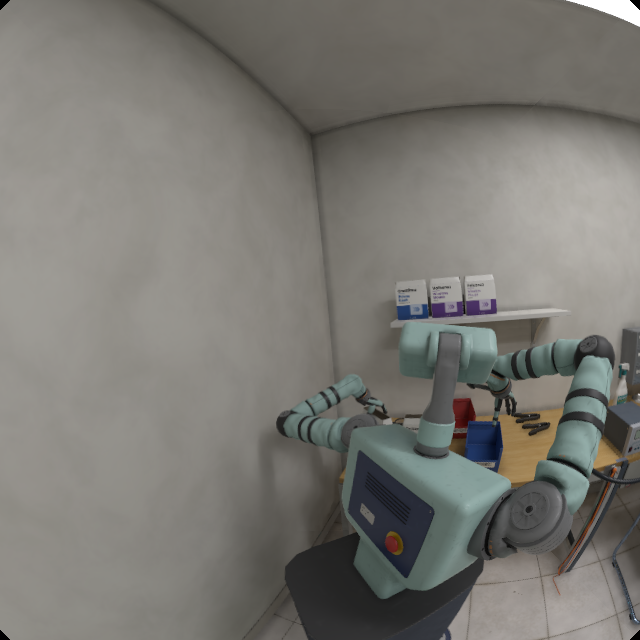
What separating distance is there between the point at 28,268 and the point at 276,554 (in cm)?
133.5

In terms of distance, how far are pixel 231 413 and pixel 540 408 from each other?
5.206 feet

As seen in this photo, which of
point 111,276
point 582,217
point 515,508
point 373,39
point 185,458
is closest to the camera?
point 515,508

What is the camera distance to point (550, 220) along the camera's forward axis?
1009 mm

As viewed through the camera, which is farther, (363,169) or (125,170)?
(363,169)

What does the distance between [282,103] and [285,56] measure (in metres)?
0.362

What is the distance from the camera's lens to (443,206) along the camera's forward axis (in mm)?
1259

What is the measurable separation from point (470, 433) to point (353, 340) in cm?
82.2

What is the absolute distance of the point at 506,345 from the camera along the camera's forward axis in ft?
3.903

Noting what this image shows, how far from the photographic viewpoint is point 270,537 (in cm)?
85.9

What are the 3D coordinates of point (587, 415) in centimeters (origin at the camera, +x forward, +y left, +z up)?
(23.5, -39.3, -14.0)

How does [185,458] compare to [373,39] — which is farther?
[373,39]

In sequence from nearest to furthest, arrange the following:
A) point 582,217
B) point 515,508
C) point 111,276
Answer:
point 515,508 < point 111,276 < point 582,217

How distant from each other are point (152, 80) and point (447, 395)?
110.1cm

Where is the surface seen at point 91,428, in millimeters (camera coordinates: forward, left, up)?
(379, 471, -224)

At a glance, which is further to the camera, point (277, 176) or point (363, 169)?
point (363, 169)

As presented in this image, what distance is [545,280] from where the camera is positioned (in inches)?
41.94

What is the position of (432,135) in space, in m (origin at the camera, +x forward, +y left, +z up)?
(1.218, -0.659, 1.080)

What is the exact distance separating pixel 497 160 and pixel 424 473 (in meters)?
1.591

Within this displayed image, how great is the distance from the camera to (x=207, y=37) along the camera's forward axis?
58.2cm

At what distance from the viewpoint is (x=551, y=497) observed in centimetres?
19.9

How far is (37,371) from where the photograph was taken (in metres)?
0.290

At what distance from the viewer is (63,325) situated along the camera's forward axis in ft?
1.155
